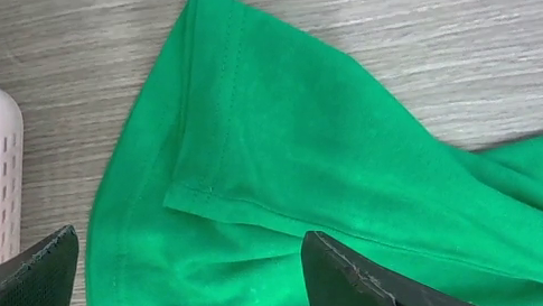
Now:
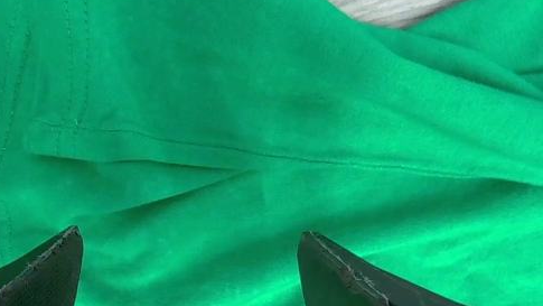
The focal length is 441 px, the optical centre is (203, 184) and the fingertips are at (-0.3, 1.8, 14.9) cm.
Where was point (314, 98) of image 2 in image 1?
[399, 197]
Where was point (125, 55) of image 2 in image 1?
[256, 143]
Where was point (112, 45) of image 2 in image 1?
[247, 133]
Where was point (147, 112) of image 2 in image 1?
[266, 189]
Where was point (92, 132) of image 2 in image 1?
[221, 199]
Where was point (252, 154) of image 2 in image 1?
[344, 234]
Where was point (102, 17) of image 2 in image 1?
[243, 112]
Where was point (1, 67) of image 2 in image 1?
[151, 135]
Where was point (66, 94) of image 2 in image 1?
[204, 166]
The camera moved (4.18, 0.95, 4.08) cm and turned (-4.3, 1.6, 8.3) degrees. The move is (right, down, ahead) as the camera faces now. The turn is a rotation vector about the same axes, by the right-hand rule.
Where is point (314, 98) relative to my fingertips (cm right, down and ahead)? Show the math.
Match in image 1: (399, 197)
Lens distortion: small
Corrected for the turn = (399, 197) rotated by (4.3, -1.6, -8.3) degrees = (382, 137)
Disparity in x = 382 - 314 = 68 px
Pixels from centre = 382 - 203 = 179 px
Depth = (focal length * move right - pixels from centre * move ahead) / disparity = (441 * 4.18 - 179 * 4.08) / 68 = (1843.38 - 730.32) / 68 = 1113.06 / 68 = 16.4 cm
Right of the camera = (x - centre x) * depth / focal length = (314 - 203) * 16.4 / 441 = 4.1 cm
Down from the camera = (y - centre y) * depth / focal length = (98 - 184) * 16.4 / 441 = -3.2 cm
Offset = (right, down, depth) - fingertips = (4.1, -3.2, 16.4) - (-0.3, 1.8, 14.9) = (4.4, -5.0, 1.5) cm
Between the fingers? no
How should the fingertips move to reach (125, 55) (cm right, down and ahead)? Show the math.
Match in image 1: (256, 143)
Lens distortion: small
Corrected for the turn = (256, 143) rotated by (4.3, -1.6, -8.3) degrees = (235, 103)
Disparity in x = 235 - 125 = 110 px
Pixels from centre = 235 - 203 = 32 px
Depth = (focal length * move right - pixels from centre * move ahead) / disparity = (441 * 4.18 - 32 * 4.08) / 110 = (1843.38 - 130.56) / 110 = 1712.82 / 110 = 15.6 cm
Right of the camera = (x - centre x) * depth / focal length = (125 - 203) * 15.6 / 441 = -2.8 cm
Down from the camera = (y - centre y) * depth / focal length = (55 - 184) * 15.6 / 441 = -4.6 cm
Offset = (right, down, depth) - fingertips = (-2.8, -4.6, 15.6) - (-0.3, 1.8, 14.9) = (-2.5, -6.4, 0.7) cm
Between the fingers? no
